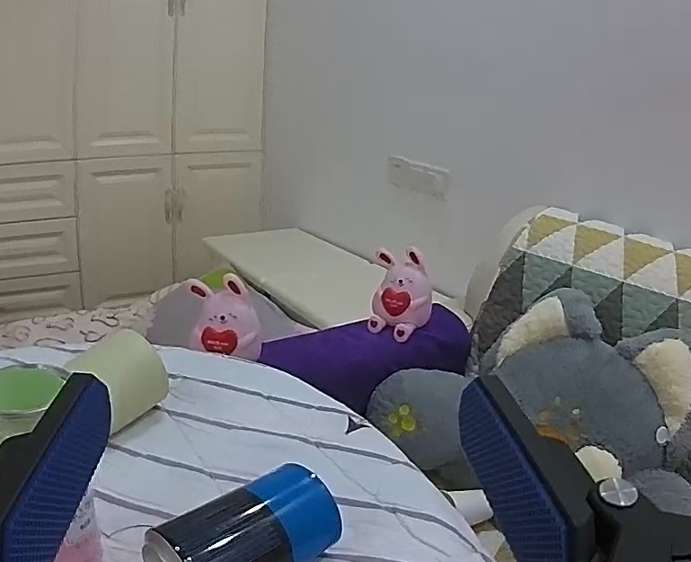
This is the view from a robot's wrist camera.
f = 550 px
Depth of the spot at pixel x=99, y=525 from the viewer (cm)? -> Roughly 33.6 cm from the viewpoint.
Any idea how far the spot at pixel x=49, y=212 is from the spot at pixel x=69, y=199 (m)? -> Just about 0.092 m.
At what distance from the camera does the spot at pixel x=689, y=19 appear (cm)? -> 83.0 cm or so.
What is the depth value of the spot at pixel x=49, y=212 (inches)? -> About 72.3 in from the camera.
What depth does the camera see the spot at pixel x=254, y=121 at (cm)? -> Estimated at 221.5 cm.
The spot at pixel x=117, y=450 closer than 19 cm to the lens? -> No.
